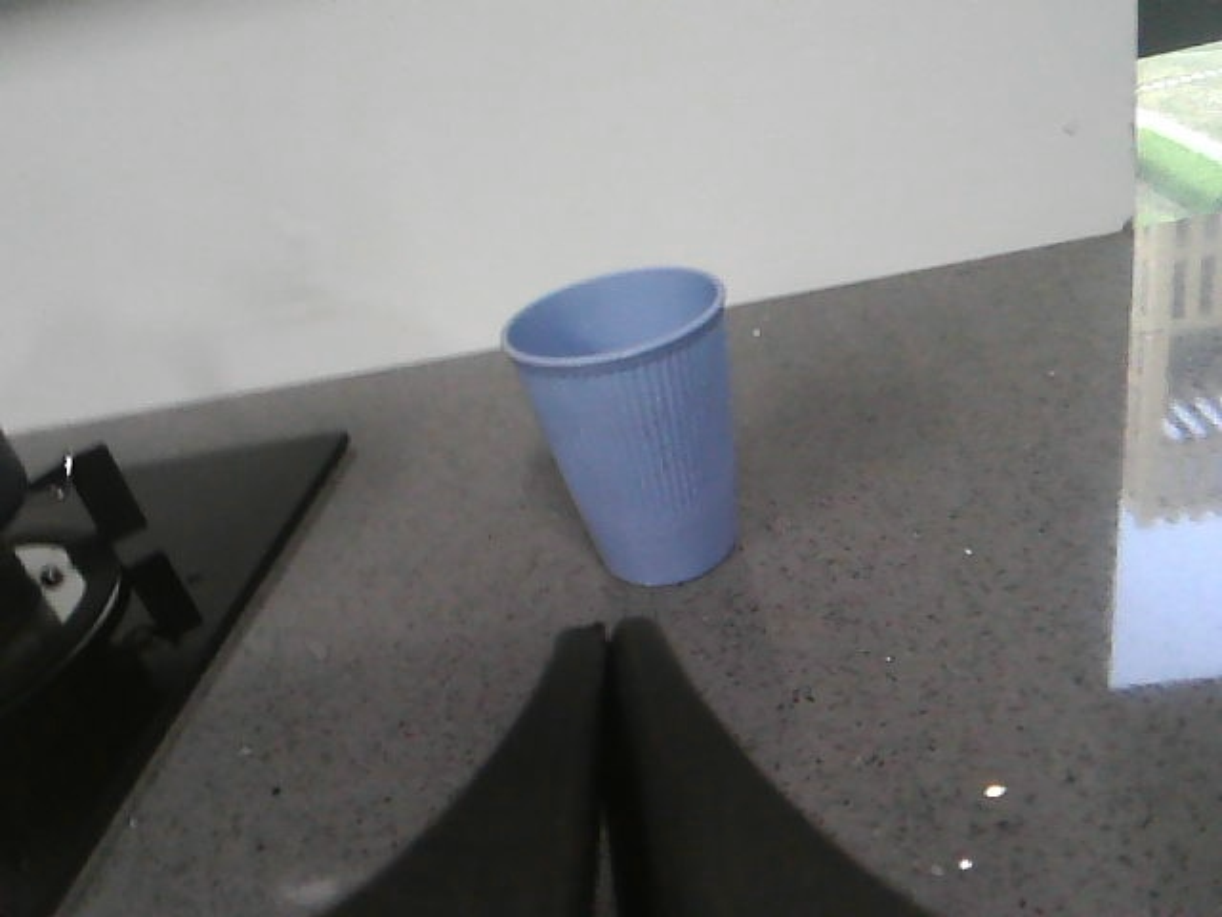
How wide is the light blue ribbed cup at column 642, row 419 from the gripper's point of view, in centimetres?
roughly 6.7 cm

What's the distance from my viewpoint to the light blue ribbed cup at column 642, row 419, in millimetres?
About 308 mm.

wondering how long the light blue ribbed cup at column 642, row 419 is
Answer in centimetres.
Best guess, 11.9 cm.

